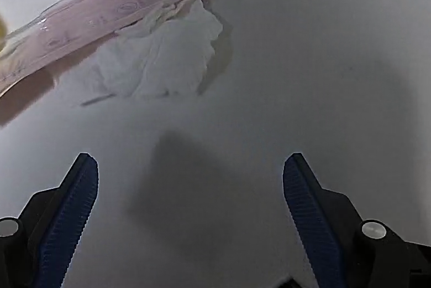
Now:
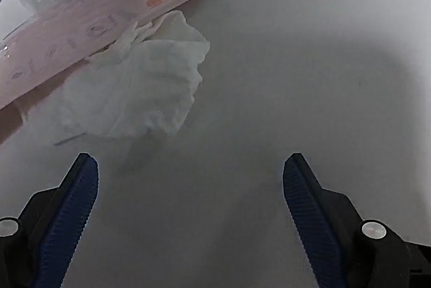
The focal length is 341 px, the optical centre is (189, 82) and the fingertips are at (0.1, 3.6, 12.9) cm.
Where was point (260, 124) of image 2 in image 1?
[263, 94]
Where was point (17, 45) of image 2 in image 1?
[52, 20]
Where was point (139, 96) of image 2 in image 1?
[160, 63]
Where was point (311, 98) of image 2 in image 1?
[310, 78]
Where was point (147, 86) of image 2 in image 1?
[167, 56]
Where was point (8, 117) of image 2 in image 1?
[40, 80]
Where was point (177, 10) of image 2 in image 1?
out of view
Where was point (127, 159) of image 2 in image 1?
[145, 117]
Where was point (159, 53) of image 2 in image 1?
[179, 30]
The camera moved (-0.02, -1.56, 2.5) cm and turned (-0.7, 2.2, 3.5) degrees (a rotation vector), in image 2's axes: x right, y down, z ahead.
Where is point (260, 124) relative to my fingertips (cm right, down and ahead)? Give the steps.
Match in image 1: (263, 94)
Lens distortion: small
Corrected for the turn = (263, 94) rotated by (0.7, -2.2, -3.5) degrees = (250, 86)
Parallax in y = 86 - 124 = -38 px
Pixels from centre = 86 - 82 = 4 px
Depth = (focal length × move down - pixels from centre × move ahead) / parallax = (341 × (-1.56) - 4 × 2.5) / (-38) = (-531.96 - 10) / (-38) = -541.96 / (-38) = 14.3 cm
Right of the camera = (x - centre x) × depth / focal length = (260 - 189) × 14.3 / 341 = 3.0 cm
Down from the camera = (y - centre y) × depth / focal length = (124 - 82) × 14.3 / 341 = 1.8 cm
From the fingertips = (right, down, depth) - fingertips = (3.0, 1.8, 14.3) - (0.1, 3.6, 12.9) = (2.9, -1.8, 1.4) cm
Is that point where the fingertips would close? no
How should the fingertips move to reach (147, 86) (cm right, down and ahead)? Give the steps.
Match in image 1: (167, 56)
Lens distortion: small
Corrected for the turn = (167, 56) rotated by (0.7, -2.2, -3.5) degrees = (152, 54)
Parallax in y = 54 - 86 = -32 px
Pixels from centre = 54 - 82 = -28 px
Depth = (focal length × move down - pixels from centre × move ahead) / parallax = (341 × (-1.56) - (-28) × 2.5) / (-32) = (-531.96 - (-70)) / (-32) = -461.96 / (-32) = 14.4 cm
Right of the camera = (x - centre x) × depth / focal length = (147 - 189) × 14.4 / 341 = -1.8 cm
Down from the camera = (y - centre y) × depth / focal length = (86 - 82) × 14.4 / 341 = 0.2 cm
From the fingertips = (right, down, depth) - fingertips = (-1.8, 0.2, 14.4) - (0.1, 3.6, 12.9) = (-1.9, -3.4, 1.5) cm
Is that point where the fingertips would close? no
